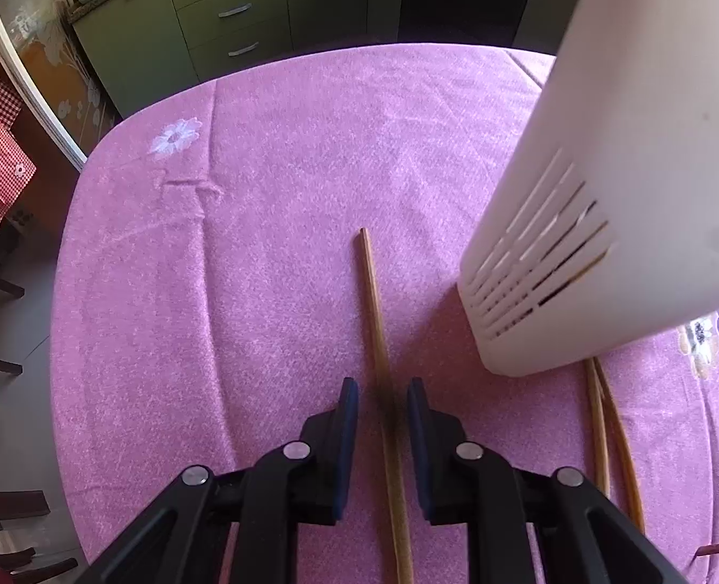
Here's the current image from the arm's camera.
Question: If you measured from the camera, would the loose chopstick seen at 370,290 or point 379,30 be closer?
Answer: The loose chopstick seen at 370,290 is closer.

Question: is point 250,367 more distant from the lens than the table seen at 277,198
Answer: no

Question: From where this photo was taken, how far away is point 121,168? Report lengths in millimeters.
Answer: Depth: 184mm.

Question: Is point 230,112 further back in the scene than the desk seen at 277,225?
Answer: yes

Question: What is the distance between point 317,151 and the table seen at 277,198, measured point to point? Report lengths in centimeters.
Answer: Around 3.8cm, point to point.

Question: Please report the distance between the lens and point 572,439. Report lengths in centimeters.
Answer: Somewhere near 11.8cm.

